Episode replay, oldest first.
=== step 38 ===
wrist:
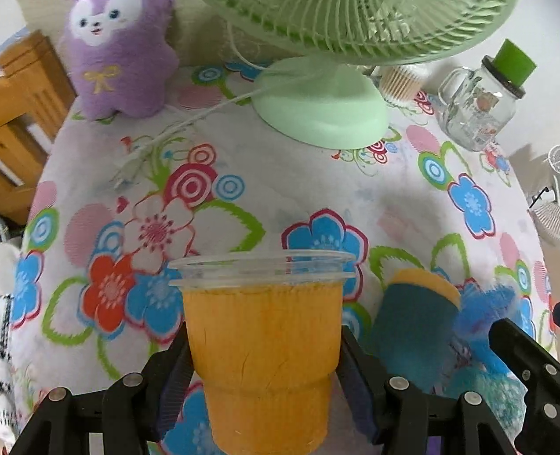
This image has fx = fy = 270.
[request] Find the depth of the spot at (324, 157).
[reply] 0.277 metres
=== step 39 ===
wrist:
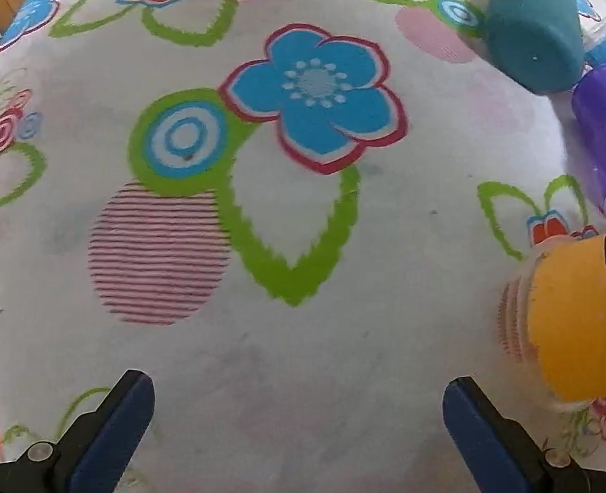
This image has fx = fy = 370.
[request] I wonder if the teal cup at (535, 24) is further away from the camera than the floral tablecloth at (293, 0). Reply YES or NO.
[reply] NO
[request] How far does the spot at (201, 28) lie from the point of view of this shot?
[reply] 0.179 metres
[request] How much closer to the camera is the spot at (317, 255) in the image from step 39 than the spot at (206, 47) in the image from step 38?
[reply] 0.169 metres
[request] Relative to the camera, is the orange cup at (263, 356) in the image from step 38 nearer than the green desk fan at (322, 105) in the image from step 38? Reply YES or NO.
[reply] YES
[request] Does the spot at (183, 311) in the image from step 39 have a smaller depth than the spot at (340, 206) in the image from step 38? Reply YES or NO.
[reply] YES
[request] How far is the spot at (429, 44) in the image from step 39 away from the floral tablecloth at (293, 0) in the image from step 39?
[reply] 0.086 metres
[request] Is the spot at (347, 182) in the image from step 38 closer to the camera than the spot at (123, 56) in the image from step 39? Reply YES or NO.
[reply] NO
